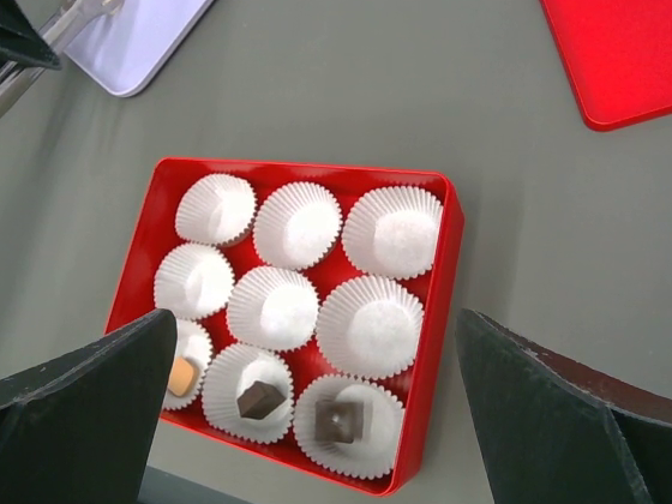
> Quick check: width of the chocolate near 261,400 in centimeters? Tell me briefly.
Roughly 3.0 centimeters.
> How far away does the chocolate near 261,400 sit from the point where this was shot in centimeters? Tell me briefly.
Looks like 34.1 centimeters.
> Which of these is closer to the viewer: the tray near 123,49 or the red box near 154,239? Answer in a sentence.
The red box is in front.
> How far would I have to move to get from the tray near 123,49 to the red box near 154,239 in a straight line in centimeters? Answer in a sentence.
I'd say 28.6 centimeters.
